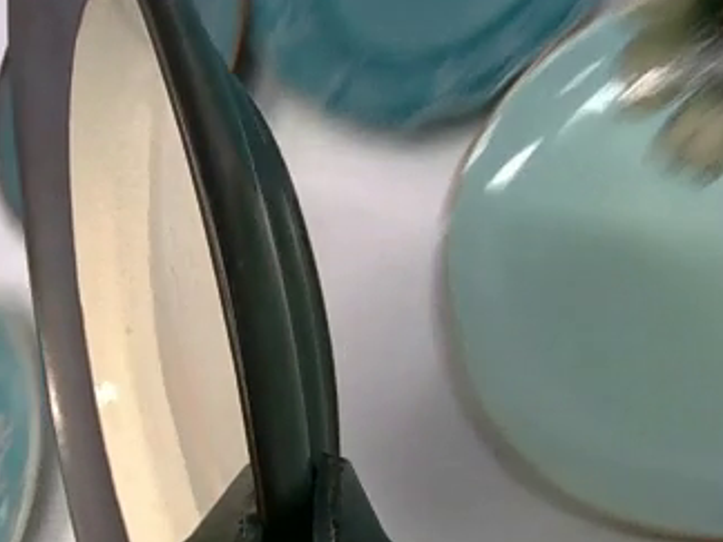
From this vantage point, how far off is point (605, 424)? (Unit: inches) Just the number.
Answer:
12.3
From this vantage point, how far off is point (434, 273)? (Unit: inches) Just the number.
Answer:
14.6
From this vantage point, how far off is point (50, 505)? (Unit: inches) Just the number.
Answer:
18.8
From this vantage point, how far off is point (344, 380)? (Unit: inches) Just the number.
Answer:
15.1
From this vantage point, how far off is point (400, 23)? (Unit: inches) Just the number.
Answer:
16.0
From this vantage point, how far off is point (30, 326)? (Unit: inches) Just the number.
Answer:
20.7
